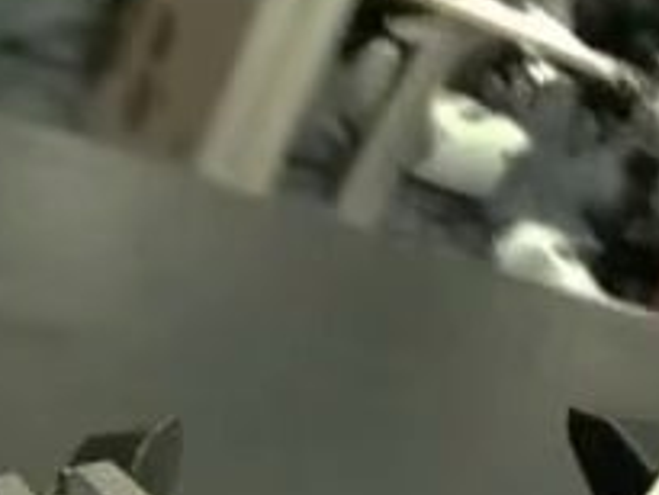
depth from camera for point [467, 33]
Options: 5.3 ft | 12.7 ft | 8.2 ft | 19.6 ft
5.3 ft
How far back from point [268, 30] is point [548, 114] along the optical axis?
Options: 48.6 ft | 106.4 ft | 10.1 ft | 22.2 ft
10.1 ft
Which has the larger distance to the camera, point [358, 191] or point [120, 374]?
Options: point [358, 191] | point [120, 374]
point [358, 191]
